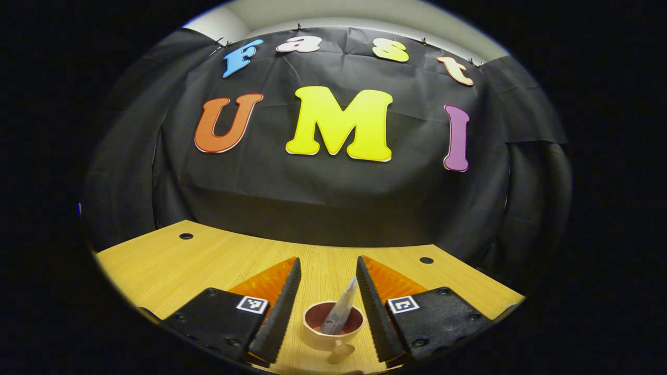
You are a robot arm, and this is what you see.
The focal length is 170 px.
Between the point at (377, 191) and the point at (222, 277), the one closer to the camera is the point at (222, 277).
Out of the point at (312, 312) and the point at (393, 196), the one further from the camera is the point at (393, 196).
Measured from the camera, the point at (273, 85) is 20.1 in away.
From the viewpoint of this photo, the point at (467, 173) is 20.3 in away.
